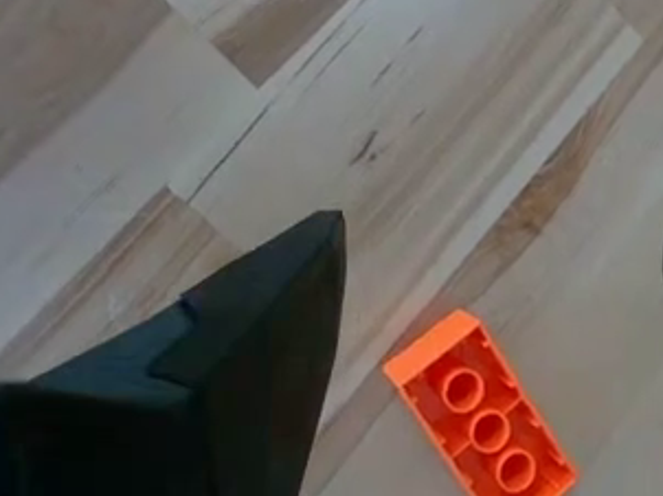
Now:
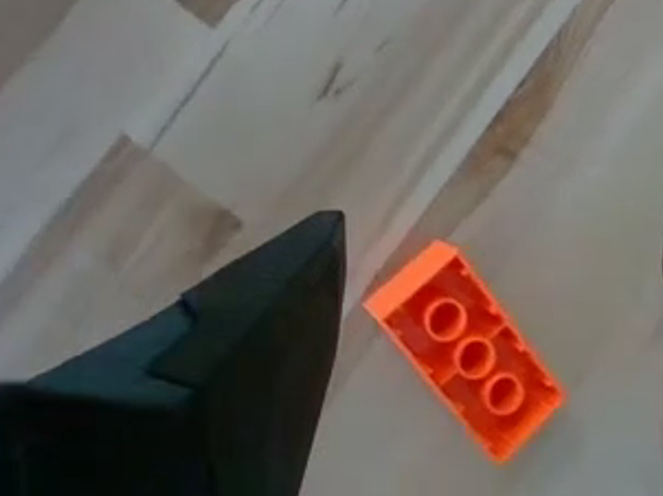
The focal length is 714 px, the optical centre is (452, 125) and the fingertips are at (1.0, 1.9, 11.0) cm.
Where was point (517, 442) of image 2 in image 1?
out of view
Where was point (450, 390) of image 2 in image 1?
[462, 462]
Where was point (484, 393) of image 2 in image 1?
[496, 469]
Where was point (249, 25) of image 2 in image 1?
[292, 88]
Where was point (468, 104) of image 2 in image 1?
[496, 177]
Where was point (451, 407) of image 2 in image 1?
[461, 480]
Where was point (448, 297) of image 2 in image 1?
[467, 367]
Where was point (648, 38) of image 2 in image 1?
out of view
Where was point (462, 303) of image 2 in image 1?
[480, 375]
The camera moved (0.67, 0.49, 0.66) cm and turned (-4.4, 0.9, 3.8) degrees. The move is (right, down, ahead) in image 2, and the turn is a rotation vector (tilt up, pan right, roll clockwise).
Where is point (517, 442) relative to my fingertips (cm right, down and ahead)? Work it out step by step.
In image 1: out of view, so can't triangulate
Depth ≈ 22.3 cm
Right of the camera = (x - centre x) * depth / focal length = (517 - 452) * 22.3 / 714 = 2.0 cm
Down from the camera = (y - centre y) * depth / focal length = (442 - 125) * 22.3 / 714 = 9.9 cm
Offset = (right, down, depth) - fingertips = (2.0, 9.9, 22.3) - (1.0, 1.9, 11.0) = (1.0, 8.0, 11.3) cm
Between the fingers? no
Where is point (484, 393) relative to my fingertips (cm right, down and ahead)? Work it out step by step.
In image 1: (496, 469)
Lens distortion: small
Without the rotation = (496, 469) rotated by (4.4, -0.9, -3.8) degrees = (504, 400)
Shift in x = 504 - 484 = 20 px
Pixels from centre = 504 - 452 = 52 px
Depth = (focal length * move right - pixels from centre * move ahead) / shift = (714 * 0.67 - 52 * 0.66) / 20 = (478.38 - 34.32) / 20 = 444.06 / 20 = 22.2 cm
Right of the camera = (x - centre x) * depth / focal length = (484 - 452) * 22.2 / 714 = 1.0 cm
Down from the camera = (y - centre y) * depth / focal length = (393 - 125) * 22.2 / 714 = 8.3 cm
Offset = (right, down, depth) - fingertips = (1.0, 8.3, 22.2) - (1.0, 1.9, 11.0) = (0.0, 6.4, 11.2) cm
Between the fingers? no
